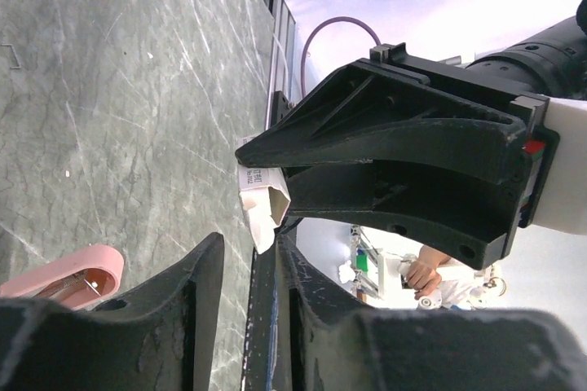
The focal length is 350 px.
Query: Is the staple near (18, 64) positioned less than 0.4 m from the arm's fingertips? Reply YES or NO.
Result: YES
Query: side-to-side offset of the pink mini stapler from fingertips
Answer in metres.
Result: left by 0.079 m
Query: What's the z-distance of the pink mini stapler from the camera? Answer in metres.
Result: 0.161 m
